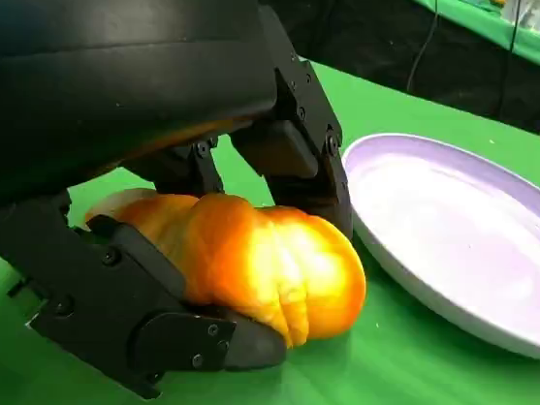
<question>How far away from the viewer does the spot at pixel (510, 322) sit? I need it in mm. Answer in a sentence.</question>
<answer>The spot at pixel (510, 322) is at a depth of 188 mm.</answer>
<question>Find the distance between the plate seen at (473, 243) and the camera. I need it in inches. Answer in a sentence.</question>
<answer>From the lens, the plate seen at (473, 243) is about 9.5 in away.</answer>
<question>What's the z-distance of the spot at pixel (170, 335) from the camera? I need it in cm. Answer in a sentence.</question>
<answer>The spot at pixel (170, 335) is at a depth of 8.4 cm.</answer>
